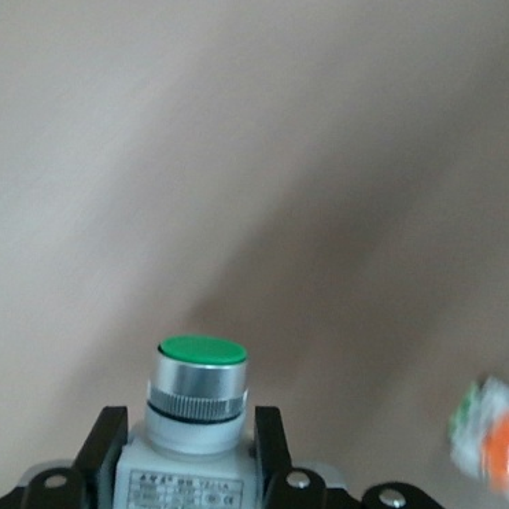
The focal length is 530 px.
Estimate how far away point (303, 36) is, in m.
0.222
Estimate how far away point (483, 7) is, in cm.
22.5
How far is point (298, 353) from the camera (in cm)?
24.3
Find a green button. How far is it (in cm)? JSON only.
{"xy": [200, 350], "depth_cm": 15.3}
